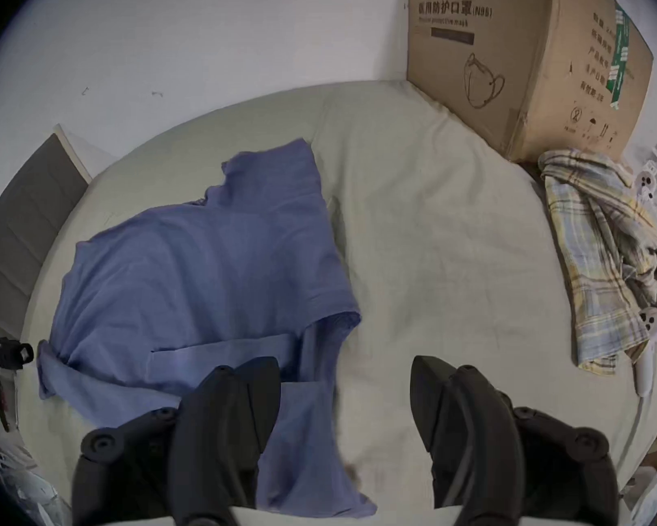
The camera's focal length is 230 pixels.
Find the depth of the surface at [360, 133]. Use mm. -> approx. 386 mm
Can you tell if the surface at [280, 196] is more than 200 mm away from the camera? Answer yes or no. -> yes
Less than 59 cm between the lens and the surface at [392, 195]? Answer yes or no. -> yes
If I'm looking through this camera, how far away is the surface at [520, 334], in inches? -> approx. 6 in
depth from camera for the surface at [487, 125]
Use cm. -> approx. 35 cm
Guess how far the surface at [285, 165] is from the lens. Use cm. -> approx. 32 cm
